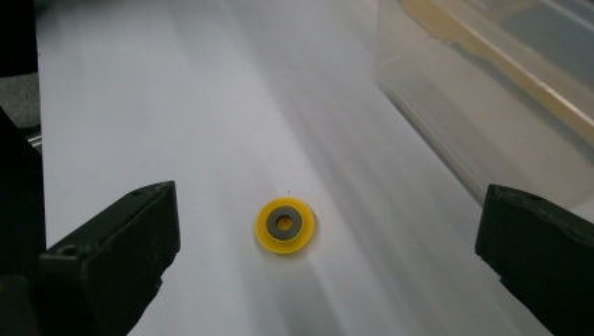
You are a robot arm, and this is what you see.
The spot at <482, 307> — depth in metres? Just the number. 0.132
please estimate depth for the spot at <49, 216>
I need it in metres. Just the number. 0.177
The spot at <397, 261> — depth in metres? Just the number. 0.145
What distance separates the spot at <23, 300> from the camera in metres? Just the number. 0.048
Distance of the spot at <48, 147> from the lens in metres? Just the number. 0.202
